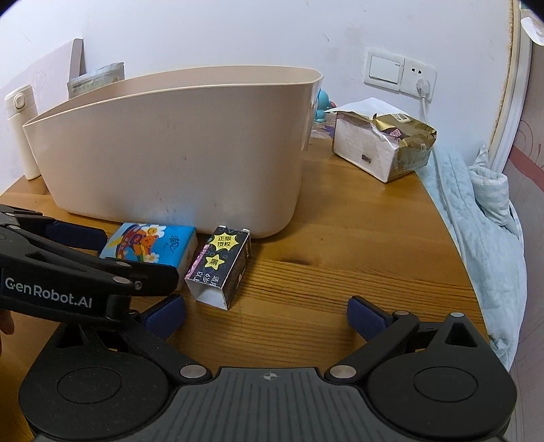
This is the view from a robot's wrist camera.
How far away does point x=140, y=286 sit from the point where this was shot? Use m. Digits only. 0.112
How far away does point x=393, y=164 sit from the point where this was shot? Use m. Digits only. 0.267
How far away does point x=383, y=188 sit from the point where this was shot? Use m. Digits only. 0.276
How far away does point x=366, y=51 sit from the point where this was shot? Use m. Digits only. 0.414
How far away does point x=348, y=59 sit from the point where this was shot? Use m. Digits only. 0.437
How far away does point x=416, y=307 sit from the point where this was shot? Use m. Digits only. 0.156
